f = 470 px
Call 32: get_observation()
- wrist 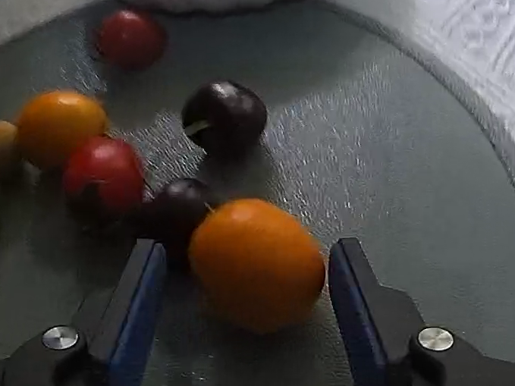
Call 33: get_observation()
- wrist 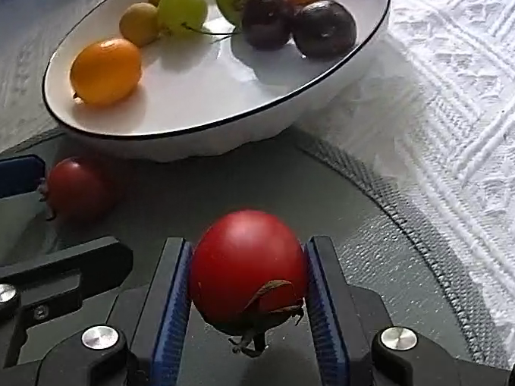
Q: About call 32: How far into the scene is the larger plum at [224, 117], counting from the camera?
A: 154 millimetres
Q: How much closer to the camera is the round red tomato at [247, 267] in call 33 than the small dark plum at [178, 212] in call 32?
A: 28 millimetres
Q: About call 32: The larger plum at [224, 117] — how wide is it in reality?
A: 28 millimetres
